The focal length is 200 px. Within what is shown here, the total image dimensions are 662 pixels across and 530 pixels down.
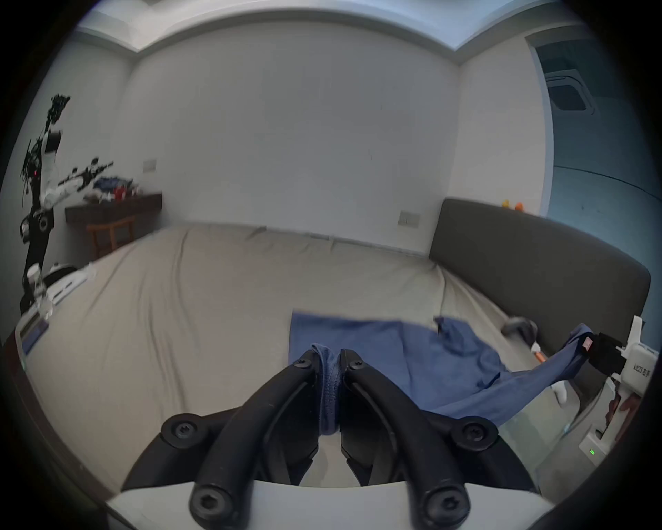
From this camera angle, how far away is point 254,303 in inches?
21.36

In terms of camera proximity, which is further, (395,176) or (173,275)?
(395,176)

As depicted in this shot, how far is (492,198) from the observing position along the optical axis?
2.835 ft

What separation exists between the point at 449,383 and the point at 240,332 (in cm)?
50.9

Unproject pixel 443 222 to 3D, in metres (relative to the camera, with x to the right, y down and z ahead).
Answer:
(0.835, -0.325, 1.288)

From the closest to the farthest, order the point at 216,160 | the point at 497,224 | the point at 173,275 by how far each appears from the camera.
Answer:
the point at 173,275 → the point at 497,224 → the point at 216,160

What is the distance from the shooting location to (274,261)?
0.847 m

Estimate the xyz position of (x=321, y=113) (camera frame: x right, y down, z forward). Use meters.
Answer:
(-0.064, -1.032, 1.070)

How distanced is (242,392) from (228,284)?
41.1cm

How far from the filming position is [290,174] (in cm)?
122.5

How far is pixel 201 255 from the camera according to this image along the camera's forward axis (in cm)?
76.2

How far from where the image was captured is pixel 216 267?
0.687 meters

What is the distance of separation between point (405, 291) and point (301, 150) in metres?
1.091

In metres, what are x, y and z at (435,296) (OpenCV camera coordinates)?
(0.460, 0.135, 0.782)

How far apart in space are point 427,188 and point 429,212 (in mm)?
185

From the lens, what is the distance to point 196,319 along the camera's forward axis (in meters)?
0.415

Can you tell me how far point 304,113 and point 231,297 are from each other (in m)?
1.246

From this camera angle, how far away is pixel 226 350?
36.0 centimetres

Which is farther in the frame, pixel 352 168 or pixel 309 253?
pixel 352 168

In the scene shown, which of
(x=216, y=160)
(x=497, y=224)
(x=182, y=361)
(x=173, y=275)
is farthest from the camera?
(x=216, y=160)

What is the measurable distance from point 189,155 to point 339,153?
113.8 cm

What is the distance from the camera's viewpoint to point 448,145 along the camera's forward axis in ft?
3.825

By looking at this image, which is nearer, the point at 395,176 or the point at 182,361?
the point at 182,361
